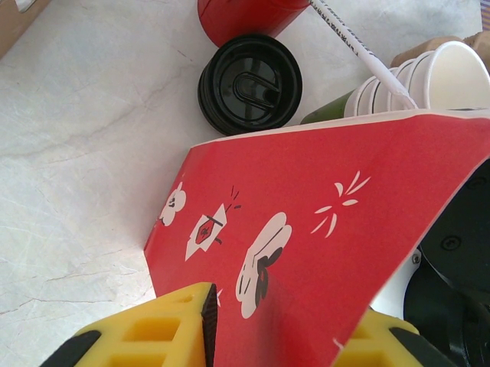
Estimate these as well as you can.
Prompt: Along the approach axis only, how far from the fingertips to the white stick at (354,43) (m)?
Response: about 0.124 meters

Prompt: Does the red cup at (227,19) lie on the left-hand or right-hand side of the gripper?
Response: left

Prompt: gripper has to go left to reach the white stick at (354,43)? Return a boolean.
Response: false

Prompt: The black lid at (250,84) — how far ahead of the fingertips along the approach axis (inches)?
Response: about 9.2 inches

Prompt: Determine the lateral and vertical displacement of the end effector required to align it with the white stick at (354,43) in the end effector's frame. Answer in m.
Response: right by 0.066 meters, up by 0.070 meters

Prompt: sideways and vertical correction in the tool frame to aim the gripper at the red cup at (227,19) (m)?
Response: left by 0.013 meters, up by 0.089 meters

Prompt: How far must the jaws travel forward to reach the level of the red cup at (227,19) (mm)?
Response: about 252 millimeters

